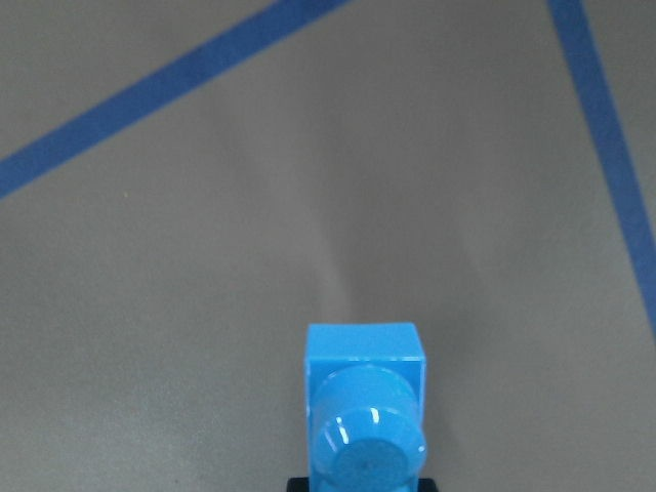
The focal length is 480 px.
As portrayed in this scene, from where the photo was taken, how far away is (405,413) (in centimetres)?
12.3

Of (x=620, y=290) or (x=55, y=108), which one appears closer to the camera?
(x=55, y=108)

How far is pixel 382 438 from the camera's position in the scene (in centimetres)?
11.9

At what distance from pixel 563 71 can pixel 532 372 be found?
4.35 inches

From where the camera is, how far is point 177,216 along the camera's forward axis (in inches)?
6.48

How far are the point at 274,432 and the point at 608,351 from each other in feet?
0.443

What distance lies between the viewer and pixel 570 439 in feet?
0.640

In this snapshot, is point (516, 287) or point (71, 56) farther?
point (516, 287)

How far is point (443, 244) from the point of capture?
17.0 cm

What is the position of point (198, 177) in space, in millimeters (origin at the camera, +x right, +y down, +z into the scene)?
(-44, -24, 162)

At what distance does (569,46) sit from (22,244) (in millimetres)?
197

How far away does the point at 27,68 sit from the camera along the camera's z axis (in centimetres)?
15.1

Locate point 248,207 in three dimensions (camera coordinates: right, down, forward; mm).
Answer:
(-28, -14, 165)

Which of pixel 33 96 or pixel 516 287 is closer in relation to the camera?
pixel 33 96

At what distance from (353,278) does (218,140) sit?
2.62 inches

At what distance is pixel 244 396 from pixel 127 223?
7.8 centimetres

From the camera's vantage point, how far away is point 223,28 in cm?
15.1

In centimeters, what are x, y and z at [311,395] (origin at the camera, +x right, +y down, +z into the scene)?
(-0.5, 4.2, 13.7)

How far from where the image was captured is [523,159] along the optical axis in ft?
0.536

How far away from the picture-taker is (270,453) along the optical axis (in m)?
0.192

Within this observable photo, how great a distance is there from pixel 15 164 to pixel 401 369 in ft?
0.468
